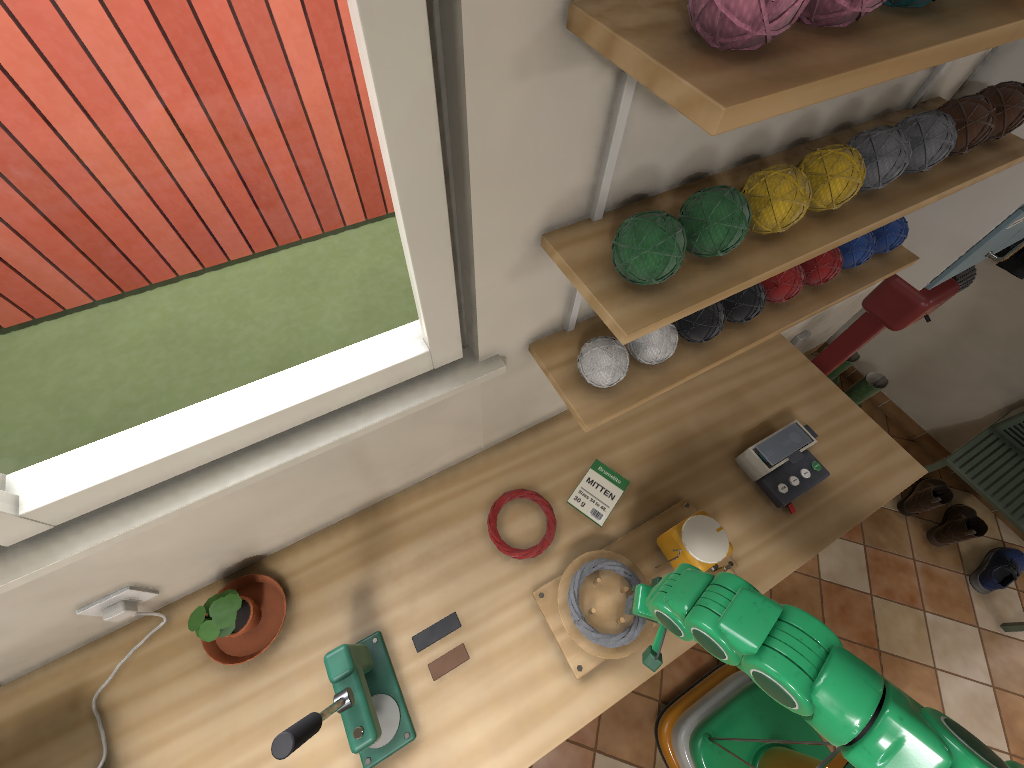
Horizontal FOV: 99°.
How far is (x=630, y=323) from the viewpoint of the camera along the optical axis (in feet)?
1.690

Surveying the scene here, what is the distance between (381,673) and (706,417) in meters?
0.985

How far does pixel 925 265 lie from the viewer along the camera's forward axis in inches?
40.29

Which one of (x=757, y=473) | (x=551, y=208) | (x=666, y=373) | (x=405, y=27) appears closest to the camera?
(x=405, y=27)

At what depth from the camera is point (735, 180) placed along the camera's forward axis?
67.2 cm

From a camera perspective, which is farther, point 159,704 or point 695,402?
point 695,402

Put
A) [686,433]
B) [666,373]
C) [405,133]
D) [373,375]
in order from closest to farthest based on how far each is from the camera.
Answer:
1. [405,133]
2. [373,375]
3. [666,373]
4. [686,433]

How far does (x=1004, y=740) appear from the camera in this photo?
1572mm

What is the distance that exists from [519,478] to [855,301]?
1878mm

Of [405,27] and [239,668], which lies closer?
[405,27]

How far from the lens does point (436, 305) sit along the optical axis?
0.621 meters

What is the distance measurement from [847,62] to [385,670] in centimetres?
108.7

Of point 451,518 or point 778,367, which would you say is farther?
point 778,367

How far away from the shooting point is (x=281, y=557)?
0.969 m

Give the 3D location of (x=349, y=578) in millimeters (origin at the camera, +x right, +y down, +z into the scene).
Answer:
(-357, 427, 952)

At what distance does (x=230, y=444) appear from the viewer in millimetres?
636

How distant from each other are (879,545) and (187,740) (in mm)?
2489

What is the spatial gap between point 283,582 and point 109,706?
1.127 feet

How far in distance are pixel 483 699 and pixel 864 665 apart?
2.142 feet

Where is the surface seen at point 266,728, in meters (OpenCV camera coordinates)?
(-0.461, 0.647, 0.814)

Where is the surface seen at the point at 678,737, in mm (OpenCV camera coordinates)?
(528, 1120, 1373)

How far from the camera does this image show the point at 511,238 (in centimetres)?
57.6

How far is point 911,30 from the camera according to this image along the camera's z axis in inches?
14.63
